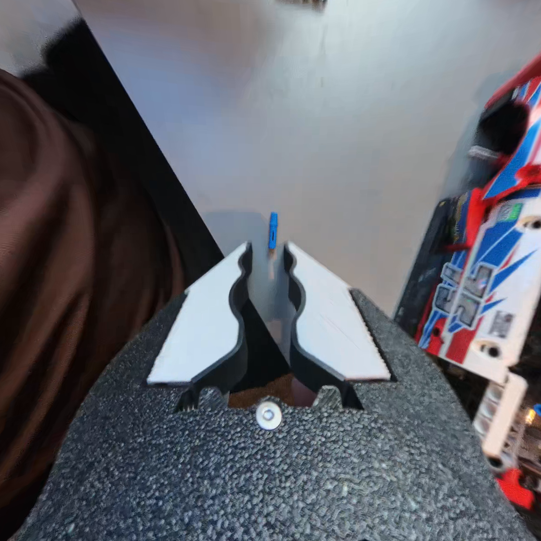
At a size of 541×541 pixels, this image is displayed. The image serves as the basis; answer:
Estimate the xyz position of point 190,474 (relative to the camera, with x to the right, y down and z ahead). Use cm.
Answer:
(-1.5, 3.8, 4.3)

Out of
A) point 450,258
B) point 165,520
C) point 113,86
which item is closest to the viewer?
point 165,520

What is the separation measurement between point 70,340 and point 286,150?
7.51 inches

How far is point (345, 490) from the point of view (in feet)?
0.135

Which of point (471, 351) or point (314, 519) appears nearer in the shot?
point (314, 519)

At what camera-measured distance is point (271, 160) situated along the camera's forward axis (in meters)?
0.158

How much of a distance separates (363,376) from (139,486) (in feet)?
0.183

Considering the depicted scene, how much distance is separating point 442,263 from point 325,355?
12.1 cm

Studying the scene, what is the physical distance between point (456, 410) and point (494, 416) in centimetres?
7.5

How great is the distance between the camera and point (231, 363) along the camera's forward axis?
6.9 cm

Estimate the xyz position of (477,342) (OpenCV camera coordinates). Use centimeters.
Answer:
(9.9, 3.5, 10.9)

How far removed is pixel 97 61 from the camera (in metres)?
0.254

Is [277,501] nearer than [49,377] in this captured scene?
Yes

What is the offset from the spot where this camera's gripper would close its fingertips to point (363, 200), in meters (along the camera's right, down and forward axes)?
(0.064, -0.034, 0.003)

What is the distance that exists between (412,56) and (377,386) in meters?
0.219

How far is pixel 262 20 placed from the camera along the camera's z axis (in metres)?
0.163

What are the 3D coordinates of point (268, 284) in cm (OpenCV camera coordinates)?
(-0.1, 0.9, 15.4)

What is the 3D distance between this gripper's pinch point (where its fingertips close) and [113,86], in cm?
27.1

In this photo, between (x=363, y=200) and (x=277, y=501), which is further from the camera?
(x=363, y=200)

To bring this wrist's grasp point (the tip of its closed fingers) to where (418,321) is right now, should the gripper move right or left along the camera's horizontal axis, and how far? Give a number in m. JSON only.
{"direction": "right", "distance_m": 0.094}

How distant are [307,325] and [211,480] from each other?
4.9 centimetres

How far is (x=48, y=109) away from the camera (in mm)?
172

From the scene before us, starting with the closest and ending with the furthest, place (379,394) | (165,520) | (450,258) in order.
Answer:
(165,520) < (379,394) < (450,258)

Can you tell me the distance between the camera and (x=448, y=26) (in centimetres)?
16.0

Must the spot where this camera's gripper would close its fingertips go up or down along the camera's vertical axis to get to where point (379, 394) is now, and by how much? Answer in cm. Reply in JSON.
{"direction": "down", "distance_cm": 4.7}

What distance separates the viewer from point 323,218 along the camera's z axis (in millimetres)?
155

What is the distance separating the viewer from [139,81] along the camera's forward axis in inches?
6.36
